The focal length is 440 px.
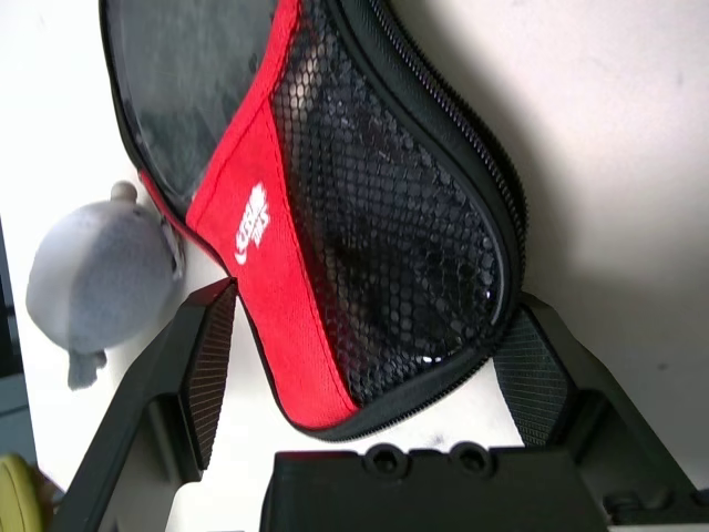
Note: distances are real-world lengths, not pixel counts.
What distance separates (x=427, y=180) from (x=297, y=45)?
0.209ft

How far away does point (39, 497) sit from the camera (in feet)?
3.842

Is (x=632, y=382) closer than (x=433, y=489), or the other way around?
(x=433, y=489)

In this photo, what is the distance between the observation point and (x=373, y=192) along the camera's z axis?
0.131 m

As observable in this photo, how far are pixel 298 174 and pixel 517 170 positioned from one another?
0.072m

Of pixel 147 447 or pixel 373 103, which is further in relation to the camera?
pixel 373 103

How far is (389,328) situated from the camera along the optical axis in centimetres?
13.5

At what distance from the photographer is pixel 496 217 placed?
0.107 m

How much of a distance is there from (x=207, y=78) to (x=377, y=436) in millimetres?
167

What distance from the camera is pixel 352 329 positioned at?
0.147 meters

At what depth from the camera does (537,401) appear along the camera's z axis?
0.318 ft

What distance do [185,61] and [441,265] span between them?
6.19 inches

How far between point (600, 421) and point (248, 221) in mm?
141

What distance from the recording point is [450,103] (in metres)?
0.113

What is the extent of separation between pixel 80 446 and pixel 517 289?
0.513 metres

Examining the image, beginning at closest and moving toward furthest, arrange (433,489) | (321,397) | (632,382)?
(433,489) → (632,382) → (321,397)

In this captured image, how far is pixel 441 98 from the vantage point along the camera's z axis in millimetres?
113

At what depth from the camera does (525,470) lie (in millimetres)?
63

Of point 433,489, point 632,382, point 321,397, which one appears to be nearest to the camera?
point 433,489

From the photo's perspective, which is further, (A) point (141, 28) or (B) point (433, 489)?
(A) point (141, 28)

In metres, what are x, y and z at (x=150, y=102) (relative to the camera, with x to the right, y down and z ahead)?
(-0.104, -0.085, 0.227)

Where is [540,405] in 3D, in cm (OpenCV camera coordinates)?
(4.2, 3.1, 9.6)

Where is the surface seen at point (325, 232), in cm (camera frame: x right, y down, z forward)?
(-0.8, -1.1, 14.9)
